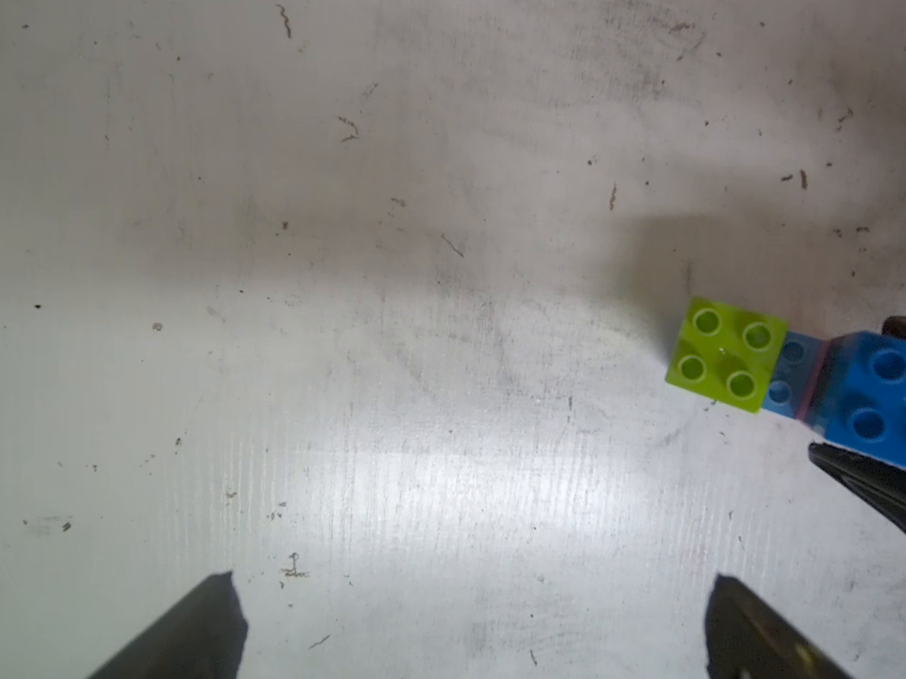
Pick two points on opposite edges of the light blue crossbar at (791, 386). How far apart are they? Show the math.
True size ≈ 3.1 cm
Edge pixels: (782, 415), (808, 336)
Size in pixels = √((808 - 782)² + (415 - 336)²) = 83 px
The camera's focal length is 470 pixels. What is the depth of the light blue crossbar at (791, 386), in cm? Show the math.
Distance from the camera = focal length · true size / size in pixels = 470 · 3.1 / 83 = 17.6 cm
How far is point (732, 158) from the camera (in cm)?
21.7
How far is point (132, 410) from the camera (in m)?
0.19
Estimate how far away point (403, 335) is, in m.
0.20
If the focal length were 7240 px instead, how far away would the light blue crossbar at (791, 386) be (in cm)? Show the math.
Distance from the camera = focal length · true size / size in pixels = 7240 · 3.1 / 83 = 270.4 cm
